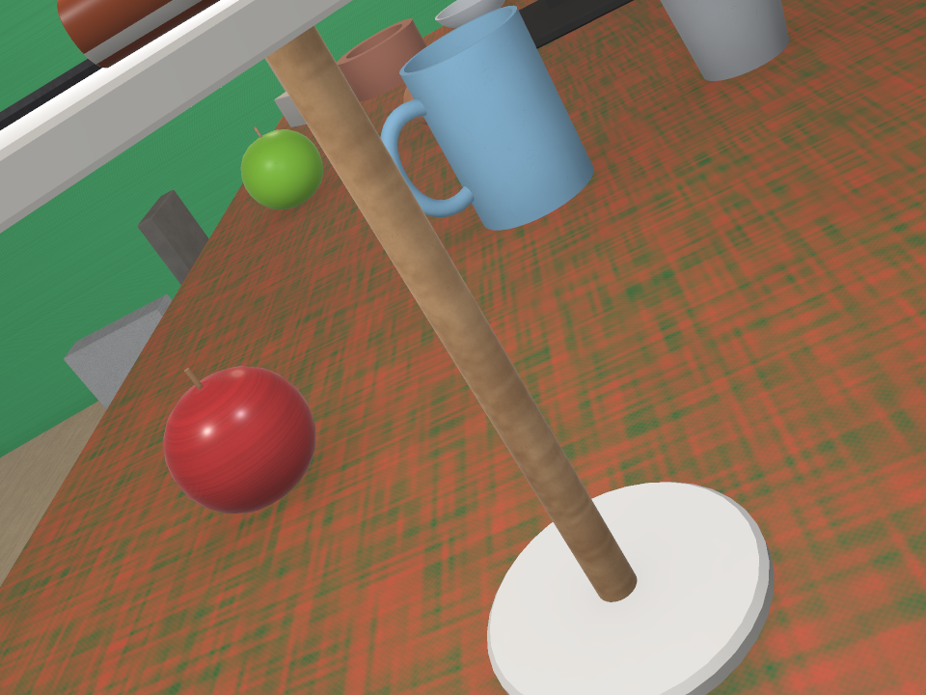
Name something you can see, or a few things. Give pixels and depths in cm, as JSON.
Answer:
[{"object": "bowl", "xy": [466, 13], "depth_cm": 110.1}]

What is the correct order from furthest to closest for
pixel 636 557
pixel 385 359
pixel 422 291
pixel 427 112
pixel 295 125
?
pixel 295 125 > pixel 427 112 > pixel 385 359 > pixel 636 557 > pixel 422 291

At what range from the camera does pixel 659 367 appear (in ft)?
1.174

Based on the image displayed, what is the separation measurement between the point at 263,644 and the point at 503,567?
0.097 meters

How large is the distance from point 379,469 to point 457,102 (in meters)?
0.216

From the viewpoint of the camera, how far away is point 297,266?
2.270 feet

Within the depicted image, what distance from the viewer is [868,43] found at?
0.507 meters

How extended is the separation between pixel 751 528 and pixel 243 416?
215 mm

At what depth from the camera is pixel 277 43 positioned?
13.0 centimetres

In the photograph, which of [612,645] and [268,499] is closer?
[612,645]

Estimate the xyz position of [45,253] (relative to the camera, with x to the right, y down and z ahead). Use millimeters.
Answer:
(-1456, -328, 3267)

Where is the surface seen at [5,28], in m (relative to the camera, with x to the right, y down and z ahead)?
(-1.447, -1.008, 2.960)

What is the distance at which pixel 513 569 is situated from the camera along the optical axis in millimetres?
293

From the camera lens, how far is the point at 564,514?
0.246 metres

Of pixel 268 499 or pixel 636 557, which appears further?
pixel 268 499

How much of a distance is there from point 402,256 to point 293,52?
4.9 centimetres

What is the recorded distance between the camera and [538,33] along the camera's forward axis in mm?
879

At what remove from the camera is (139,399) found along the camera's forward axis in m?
0.626
